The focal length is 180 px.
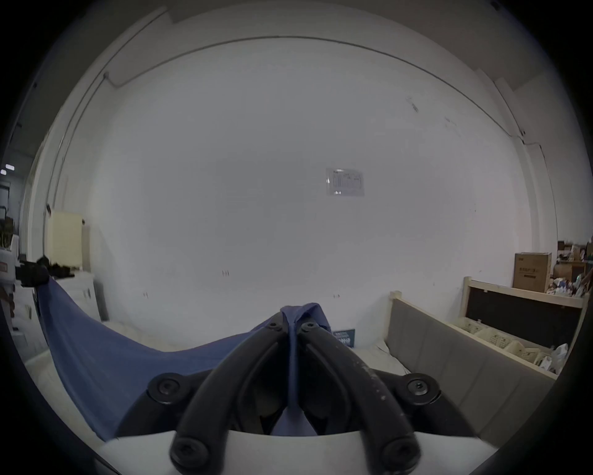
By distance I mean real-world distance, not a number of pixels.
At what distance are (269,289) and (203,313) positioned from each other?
440 mm

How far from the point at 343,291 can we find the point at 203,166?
1087 mm

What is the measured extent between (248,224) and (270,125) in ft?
2.04

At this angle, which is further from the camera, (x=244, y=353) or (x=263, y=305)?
(x=263, y=305)

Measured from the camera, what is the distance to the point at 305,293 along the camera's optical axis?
91.2 centimetres

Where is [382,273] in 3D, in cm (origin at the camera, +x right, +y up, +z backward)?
(50.3, -20.9, -93.6)

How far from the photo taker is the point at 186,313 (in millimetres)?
869

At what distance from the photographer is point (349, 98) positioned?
0.95m

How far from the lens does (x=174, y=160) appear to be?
0.89 meters

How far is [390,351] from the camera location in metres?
0.73

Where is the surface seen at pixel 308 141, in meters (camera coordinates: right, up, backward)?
(0.067, 0.569, -0.933)

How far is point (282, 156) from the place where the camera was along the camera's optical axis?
36.40 inches

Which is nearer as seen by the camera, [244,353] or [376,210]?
[244,353]

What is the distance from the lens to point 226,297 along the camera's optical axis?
2.915 ft

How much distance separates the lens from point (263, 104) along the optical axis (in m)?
0.92

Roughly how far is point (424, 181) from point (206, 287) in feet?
5.11

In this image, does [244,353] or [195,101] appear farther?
[195,101]

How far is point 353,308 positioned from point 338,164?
83.4 cm

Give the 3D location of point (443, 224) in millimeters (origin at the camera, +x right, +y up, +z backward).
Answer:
(1055, 101, -971)

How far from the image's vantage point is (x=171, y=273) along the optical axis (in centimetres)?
87.4

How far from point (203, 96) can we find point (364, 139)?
1.20 meters
